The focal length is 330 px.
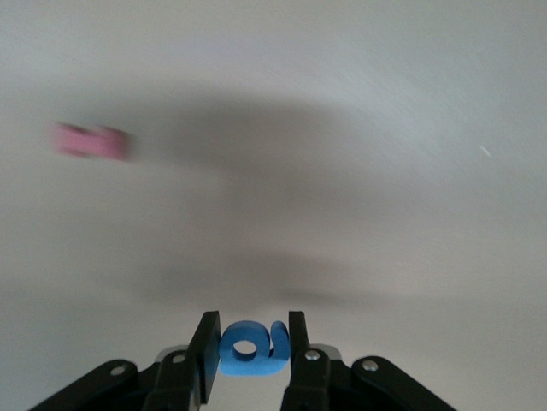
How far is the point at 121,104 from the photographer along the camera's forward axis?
0.565 feet

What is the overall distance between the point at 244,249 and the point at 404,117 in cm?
10.8

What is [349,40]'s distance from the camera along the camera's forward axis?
0.513ft

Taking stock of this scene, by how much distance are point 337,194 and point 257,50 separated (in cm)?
8.2

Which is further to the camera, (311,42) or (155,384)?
(311,42)

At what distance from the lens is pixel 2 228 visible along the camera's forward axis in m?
0.195

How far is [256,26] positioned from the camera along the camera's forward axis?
0.158 metres

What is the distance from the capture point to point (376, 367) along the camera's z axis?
0.106 meters

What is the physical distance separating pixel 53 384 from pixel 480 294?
275 mm

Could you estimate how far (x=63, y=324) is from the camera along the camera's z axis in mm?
208

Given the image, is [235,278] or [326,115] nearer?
[326,115]

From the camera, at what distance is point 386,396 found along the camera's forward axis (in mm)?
94

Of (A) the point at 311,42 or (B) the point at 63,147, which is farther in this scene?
(B) the point at 63,147

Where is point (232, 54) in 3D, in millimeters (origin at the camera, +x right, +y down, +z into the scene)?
(-21, -75, 162)

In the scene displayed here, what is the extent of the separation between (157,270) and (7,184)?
9.9cm

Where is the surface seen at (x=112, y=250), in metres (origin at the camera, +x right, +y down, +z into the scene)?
(-0.096, 0.026, 0.193)

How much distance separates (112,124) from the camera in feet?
0.575
